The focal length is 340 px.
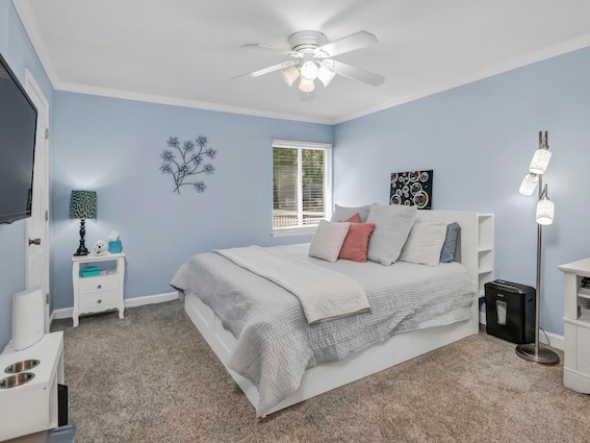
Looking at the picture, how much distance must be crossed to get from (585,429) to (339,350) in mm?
1348

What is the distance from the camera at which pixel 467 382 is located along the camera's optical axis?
2.26 meters

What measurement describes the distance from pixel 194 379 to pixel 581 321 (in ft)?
8.46

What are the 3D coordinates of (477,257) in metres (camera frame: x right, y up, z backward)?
(1.66, -0.33, -3.06)

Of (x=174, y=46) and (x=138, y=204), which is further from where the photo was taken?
(x=138, y=204)

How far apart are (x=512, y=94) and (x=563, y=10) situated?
0.88m

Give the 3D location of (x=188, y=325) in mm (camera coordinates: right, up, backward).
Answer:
(-1028, -1008, -3281)

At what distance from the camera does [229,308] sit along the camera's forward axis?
7.51 feet

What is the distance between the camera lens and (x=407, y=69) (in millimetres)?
3180

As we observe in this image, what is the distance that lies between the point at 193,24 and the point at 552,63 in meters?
2.84

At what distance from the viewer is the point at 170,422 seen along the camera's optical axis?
1.89m

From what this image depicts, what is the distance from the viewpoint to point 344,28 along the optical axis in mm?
2381

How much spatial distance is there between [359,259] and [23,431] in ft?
8.29

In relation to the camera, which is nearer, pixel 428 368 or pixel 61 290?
pixel 428 368

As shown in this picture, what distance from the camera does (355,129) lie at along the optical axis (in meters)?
4.85

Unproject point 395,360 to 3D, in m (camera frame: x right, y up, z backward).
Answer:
(0.74, -1.02, -2.48)

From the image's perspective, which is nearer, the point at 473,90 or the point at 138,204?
the point at 473,90

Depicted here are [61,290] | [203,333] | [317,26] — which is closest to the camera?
[317,26]

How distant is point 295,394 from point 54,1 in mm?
2830

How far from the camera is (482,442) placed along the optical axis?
5.60ft

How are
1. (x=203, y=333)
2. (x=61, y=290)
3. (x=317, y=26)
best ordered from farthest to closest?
(x=61, y=290) > (x=203, y=333) > (x=317, y=26)

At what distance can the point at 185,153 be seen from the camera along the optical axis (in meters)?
4.16

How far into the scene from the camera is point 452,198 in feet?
11.8
